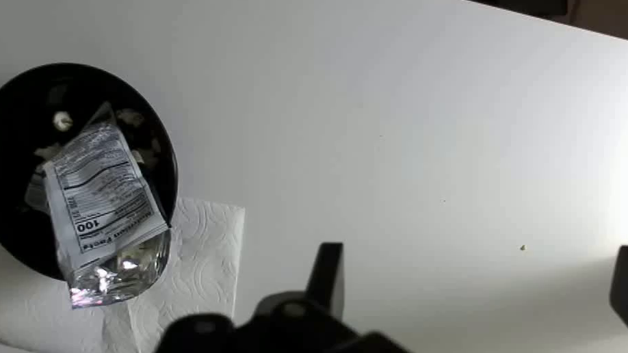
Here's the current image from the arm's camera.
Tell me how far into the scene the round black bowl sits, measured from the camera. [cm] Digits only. 45.4
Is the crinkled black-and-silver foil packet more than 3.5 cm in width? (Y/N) Y.
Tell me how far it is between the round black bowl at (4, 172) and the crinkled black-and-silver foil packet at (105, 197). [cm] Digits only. 12.1
